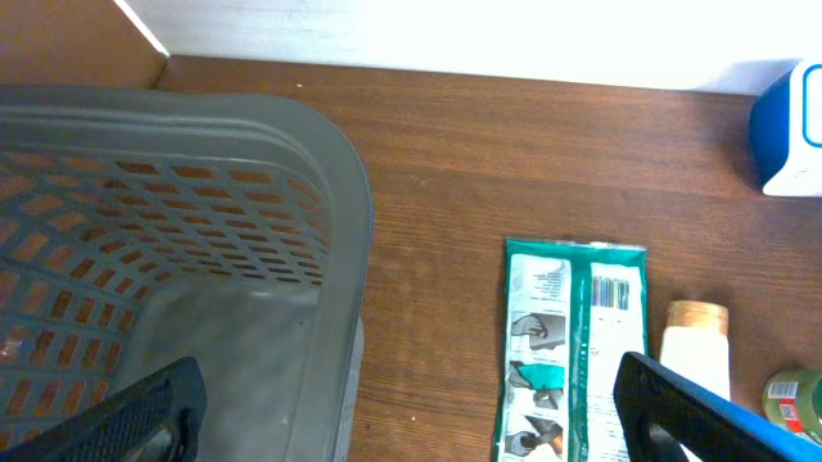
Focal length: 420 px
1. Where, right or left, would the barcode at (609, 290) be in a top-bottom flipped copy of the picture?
Right.
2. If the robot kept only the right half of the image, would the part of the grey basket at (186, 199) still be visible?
No.
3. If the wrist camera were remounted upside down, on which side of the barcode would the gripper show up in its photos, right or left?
Right.
